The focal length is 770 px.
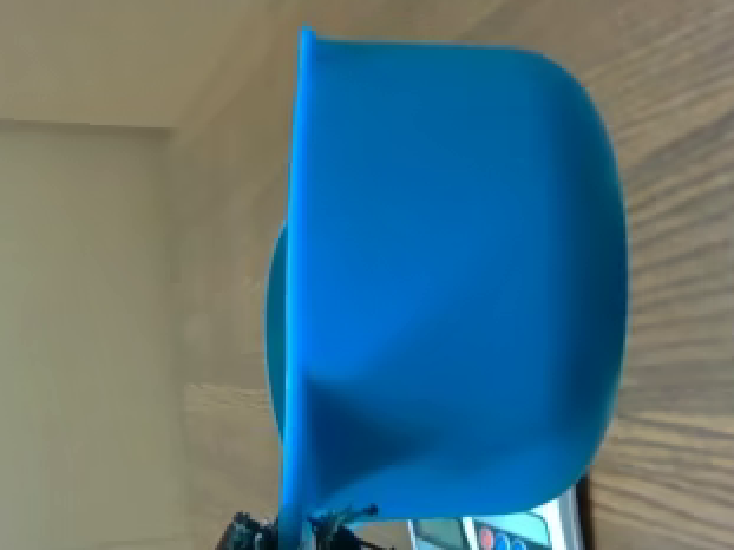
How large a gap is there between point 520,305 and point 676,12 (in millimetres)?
258

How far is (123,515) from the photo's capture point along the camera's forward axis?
101.6 centimetres

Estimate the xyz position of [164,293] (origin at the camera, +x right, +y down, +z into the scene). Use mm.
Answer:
(-289, 27, 1068)

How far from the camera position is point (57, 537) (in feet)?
3.170

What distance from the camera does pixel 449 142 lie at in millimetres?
102

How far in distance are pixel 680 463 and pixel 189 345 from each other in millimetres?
803

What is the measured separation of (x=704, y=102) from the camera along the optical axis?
0.302m

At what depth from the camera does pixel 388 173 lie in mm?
99

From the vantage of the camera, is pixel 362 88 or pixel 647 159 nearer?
pixel 362 88

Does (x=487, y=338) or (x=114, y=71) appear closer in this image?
(x=487, y=338)

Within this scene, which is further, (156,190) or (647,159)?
(156,190)

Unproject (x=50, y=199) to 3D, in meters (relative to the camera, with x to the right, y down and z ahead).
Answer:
(-0.425, -0.101, 0.999)

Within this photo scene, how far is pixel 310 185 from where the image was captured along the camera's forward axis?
98mm

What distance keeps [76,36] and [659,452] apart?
2.159 ft

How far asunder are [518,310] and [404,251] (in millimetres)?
17

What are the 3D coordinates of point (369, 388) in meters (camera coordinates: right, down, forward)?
(0.000, 0.014, 0.096)

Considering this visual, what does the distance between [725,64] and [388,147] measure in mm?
240

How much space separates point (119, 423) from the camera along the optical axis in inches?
40.30

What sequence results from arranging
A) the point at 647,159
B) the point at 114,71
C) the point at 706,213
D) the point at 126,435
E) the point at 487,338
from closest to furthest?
the point at 487,338
the point at 706,213
the point at 647,159
the point at 114,71
the point at 126,435

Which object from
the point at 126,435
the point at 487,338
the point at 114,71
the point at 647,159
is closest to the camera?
the point at 487,338

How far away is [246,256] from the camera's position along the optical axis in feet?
2.629

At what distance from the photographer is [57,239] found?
1.001 metres

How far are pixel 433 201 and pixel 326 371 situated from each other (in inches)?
1.00
